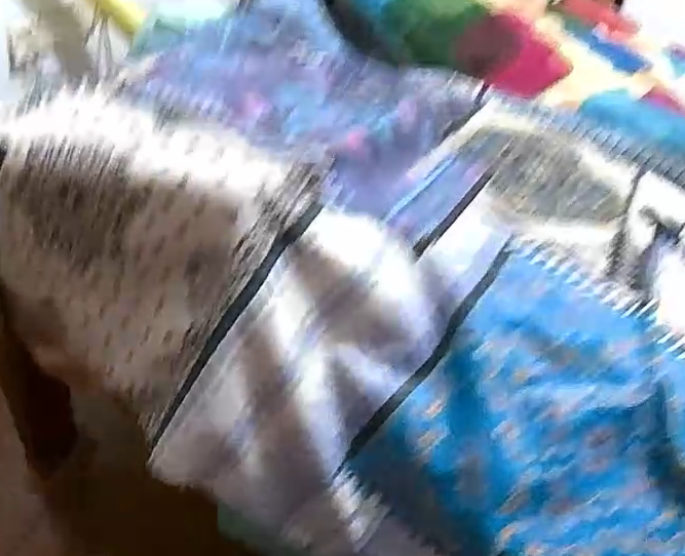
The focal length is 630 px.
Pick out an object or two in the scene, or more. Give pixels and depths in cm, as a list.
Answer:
- blue patterned blanket [543,393]: 36.1 cm

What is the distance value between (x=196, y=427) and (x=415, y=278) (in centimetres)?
15.7

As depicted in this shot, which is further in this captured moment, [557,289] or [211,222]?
[557,289]

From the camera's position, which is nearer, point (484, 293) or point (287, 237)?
point (287, 237)

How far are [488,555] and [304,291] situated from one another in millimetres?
190

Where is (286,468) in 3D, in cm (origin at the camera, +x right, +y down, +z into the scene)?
(-3.3, 11.3, 36.4)

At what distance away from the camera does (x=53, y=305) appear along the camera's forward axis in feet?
1.348

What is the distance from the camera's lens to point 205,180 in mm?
350

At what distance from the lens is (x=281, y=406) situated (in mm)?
353

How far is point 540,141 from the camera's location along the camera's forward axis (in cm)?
59.6

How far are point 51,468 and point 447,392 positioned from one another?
54.7 cm

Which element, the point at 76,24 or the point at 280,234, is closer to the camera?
the point at 280,234

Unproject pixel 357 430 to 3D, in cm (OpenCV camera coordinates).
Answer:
(1.0, 9.0, 36.7)

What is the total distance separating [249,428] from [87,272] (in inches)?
5.85

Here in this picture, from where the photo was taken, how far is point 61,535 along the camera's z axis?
633 millimetres

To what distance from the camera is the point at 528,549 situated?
34.1 cm

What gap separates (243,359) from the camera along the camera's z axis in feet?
1.143

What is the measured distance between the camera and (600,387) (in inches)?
14.45
